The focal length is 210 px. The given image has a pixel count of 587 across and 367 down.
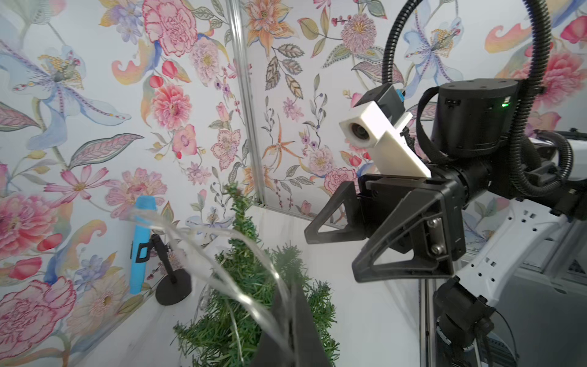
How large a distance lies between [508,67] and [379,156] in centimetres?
56.3

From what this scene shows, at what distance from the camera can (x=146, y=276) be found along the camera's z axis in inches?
24.58

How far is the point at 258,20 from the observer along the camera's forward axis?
72.6 cm

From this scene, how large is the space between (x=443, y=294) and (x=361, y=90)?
0.55 meters

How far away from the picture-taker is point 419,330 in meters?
0.49

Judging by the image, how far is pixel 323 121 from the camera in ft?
2.49

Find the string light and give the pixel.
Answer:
(247,299)

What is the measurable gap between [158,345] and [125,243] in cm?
25.8

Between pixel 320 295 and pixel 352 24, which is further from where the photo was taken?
pixel 352 24

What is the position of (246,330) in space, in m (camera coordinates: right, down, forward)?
(-0.045, 0.143, 0.207)

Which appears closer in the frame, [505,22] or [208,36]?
[505,22]

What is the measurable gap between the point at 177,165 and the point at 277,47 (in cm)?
51.5

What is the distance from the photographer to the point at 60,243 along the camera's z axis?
45.1 centimetres

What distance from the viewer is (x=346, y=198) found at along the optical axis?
225 mm

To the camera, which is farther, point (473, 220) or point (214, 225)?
point (214, 225)

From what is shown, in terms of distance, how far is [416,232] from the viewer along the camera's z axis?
0.16 metres

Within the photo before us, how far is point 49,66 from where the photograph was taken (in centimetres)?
40.3

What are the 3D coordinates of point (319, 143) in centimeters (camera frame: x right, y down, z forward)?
(11.1, -12.8, 80.2)
